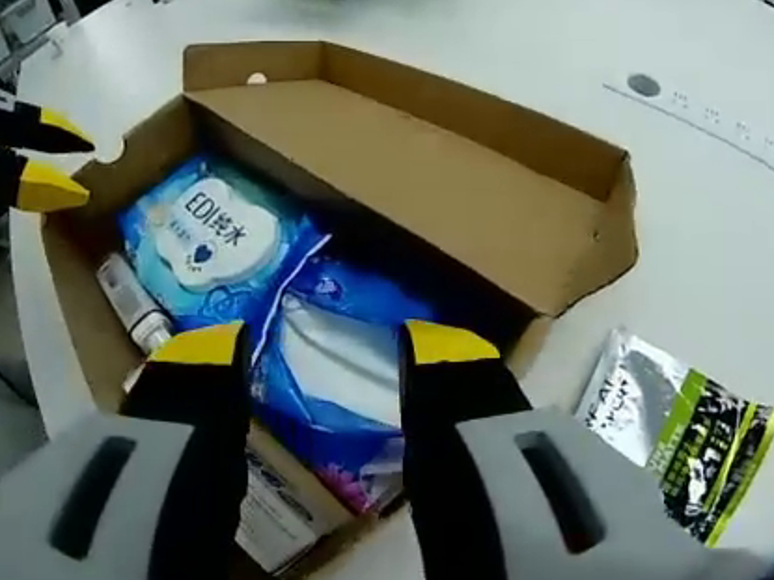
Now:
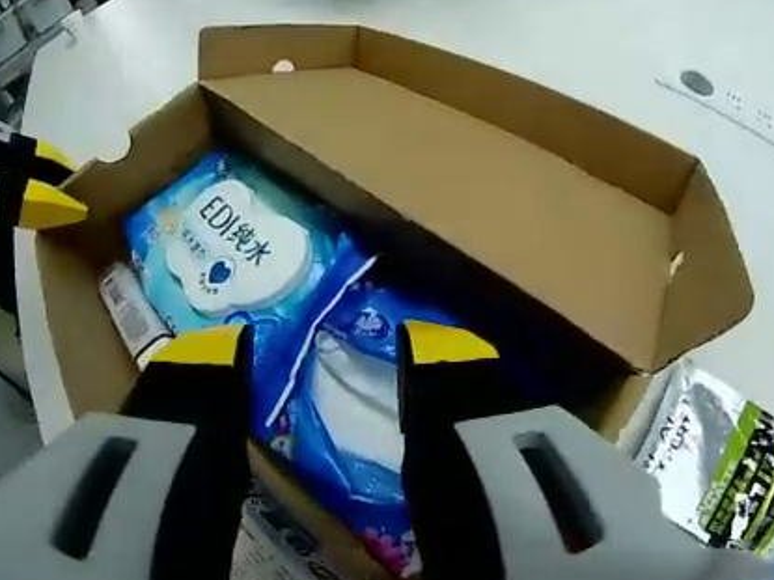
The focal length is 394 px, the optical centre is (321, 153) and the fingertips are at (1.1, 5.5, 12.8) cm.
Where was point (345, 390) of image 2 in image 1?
[309, 344]
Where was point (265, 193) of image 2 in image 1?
[241, 187]
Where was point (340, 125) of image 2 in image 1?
[304, 129]
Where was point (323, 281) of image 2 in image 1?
[288, 255]
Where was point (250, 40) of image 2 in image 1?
[229, 55]
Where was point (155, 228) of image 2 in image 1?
[146, 221]
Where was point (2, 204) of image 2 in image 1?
out of view
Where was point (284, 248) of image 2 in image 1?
[257, 231]
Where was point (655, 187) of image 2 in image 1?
[589, 178]
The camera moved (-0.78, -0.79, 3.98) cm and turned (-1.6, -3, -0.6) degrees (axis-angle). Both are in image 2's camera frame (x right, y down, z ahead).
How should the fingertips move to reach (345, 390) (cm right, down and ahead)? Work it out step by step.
Same point in image 1: (309, 344)
Lens distortion: too large to triangulate
Depth by eye ≈ 13.8 cm
Right of the camera ≈ 1.0 cm
Down from the camera ≈ 9.6 cm
From the fingertips = (right, down, depth) − fingertips = (1.0, 9.6, 13.8) − (1.1, 5.5, 12.8) = (-0.1, 4.1, 1.0) cm
Between the fingers? no
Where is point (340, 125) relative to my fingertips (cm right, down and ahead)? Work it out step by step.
Same point in image 1: (304, 129)
Lens distortion: small
Without the rotation = (304, 129) rotated by (1.6, 3, 0.6) degrees = (325, 118)
Shift in x = 325 − 340 = -15 px
Pixels from centre = 325 − 321 = 4 px
Depth = (focal length × move right − pixels from centre × move ahead) / shift = (394 × (-0.78) − 4 × 3.98) / (-15) = (-307.32 − 15.92) / (-15) = -323.24 / (-15) = 21.5 cm
Right of the camera = (x − centre x) × depth / focal length = (340 − 321) × 21.5 / 394 = 1.0 cm
Down from the camera = (y − centre y) × depth / focal length = (125 − 153) × 21.5 / 394 = -1.5 cm
From the fingertips = (right, down, depth) − fingertips = (1.0, -1.5, 21.5) − (1.1, 5.5, 12.8) = (-0.1, -7.0, 8.7) cm
Between the fingers? no
